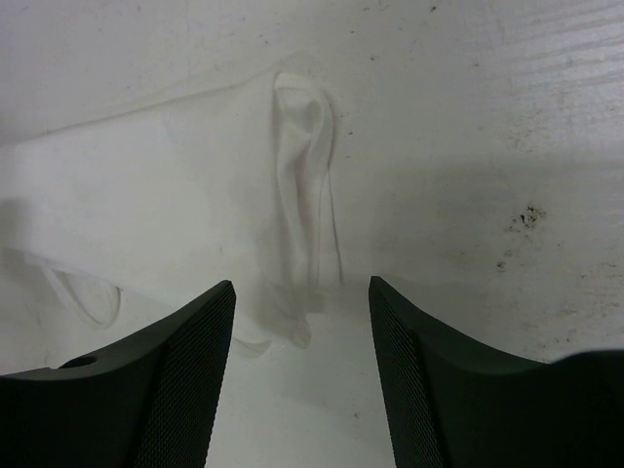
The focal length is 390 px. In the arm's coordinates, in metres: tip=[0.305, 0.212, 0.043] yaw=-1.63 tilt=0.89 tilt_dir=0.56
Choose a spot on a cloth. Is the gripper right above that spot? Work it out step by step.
Cloth: pixel (174, 197)
Where the gripper would land: (334, 272)
Offset right in the image ≈ -0.107 m
Offset up in the image ≈ 0.030 m
Image right, in the arm's axes = (cos(yaw), sin(yaw)) = (cos(-1.63), sin(-1.63)) = (-0.059, -0.998)
Image up, in the arm's axes = (-sin(yaw), cos(yaw)) = (0.998, -0.059)
Move = offset right · image right + offset up · image up = -0.107 · (-0.059, -0.998) + 0.030 · (0.998, -0.059) = (0.036, 0.105) m
Goal = tip + move = (0.305, 0.212) + (0.036, 0.105) = (0.341, 0.317) m
Distance to move = √(0.036² + 0.105²) = 0.111 m
Lined up (within 0.02 m)? 0.111 ≥ 0.02, so no
